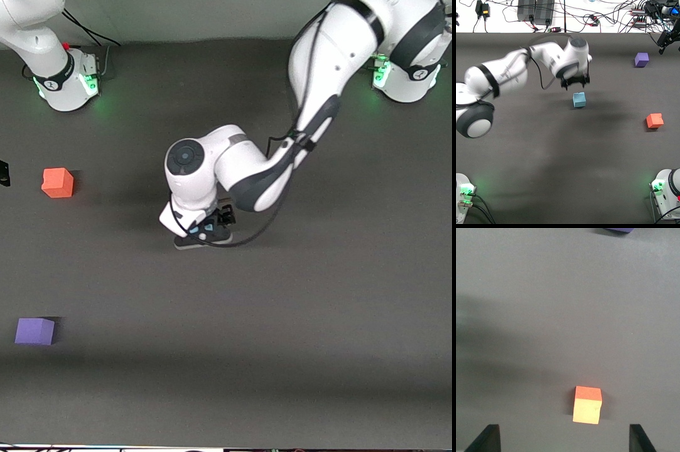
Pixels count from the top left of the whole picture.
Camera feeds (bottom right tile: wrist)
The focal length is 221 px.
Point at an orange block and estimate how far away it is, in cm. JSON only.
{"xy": [587, 405], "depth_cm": 49.6}
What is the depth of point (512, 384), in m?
0.552
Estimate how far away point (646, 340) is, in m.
0.506
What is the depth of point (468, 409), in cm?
57.8
